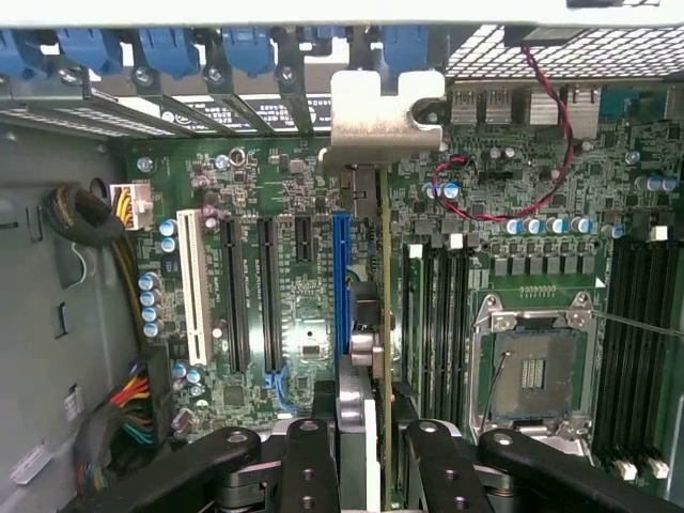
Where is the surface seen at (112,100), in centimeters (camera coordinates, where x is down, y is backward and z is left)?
(-5.1, -13.2, 7.3)

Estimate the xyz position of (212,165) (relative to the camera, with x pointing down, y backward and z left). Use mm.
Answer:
(-52, -228, 70)

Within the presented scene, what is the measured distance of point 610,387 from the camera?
0.846 ft

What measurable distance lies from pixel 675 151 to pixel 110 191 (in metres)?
0.31

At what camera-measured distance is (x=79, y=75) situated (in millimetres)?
118

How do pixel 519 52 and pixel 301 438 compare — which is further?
pixel 519 52

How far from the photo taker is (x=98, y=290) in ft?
0.69

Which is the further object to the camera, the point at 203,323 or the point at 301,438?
the point at 203,323

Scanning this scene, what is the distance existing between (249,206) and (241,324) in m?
0.07

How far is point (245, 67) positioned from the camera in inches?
4.35

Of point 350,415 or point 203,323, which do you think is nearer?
point 350,415

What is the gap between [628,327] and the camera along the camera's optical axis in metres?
0.25

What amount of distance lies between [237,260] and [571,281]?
0.19 metres

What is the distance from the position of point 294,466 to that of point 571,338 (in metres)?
0.22

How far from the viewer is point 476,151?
0.760ft

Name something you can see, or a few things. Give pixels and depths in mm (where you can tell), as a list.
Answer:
- red wire (570, 138)
- gpu (367, 341)
- open processor socket (532, 370): 256 mm

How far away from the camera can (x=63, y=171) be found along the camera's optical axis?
0.605 feet

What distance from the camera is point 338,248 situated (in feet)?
0.76
